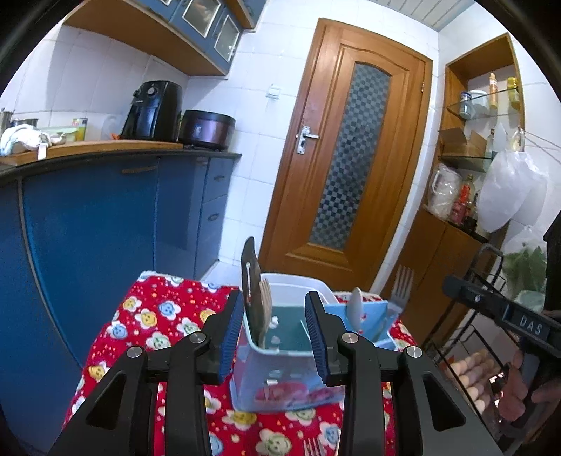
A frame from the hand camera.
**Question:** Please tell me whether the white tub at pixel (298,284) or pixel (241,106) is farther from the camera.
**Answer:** pixel (241,106)

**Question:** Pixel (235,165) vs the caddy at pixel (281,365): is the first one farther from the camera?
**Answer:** Yes

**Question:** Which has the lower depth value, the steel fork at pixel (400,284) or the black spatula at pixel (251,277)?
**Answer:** black spatula

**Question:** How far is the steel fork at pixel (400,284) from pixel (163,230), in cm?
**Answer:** 78

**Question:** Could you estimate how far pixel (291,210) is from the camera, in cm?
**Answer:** 137

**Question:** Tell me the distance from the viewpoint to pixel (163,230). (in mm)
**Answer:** 746

